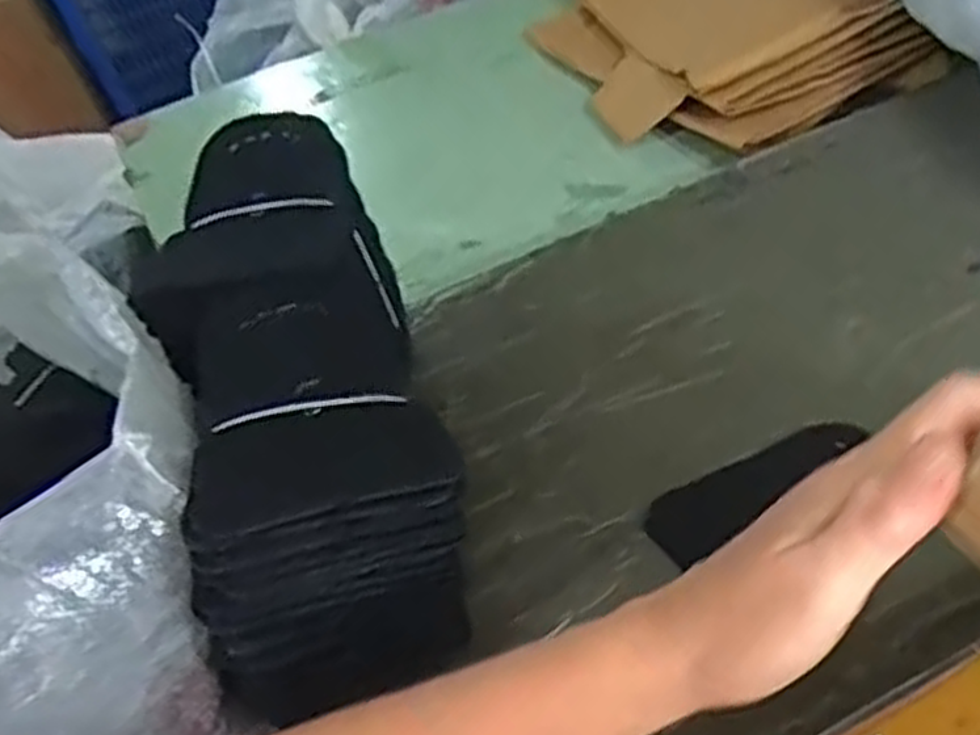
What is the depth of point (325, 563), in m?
0.39
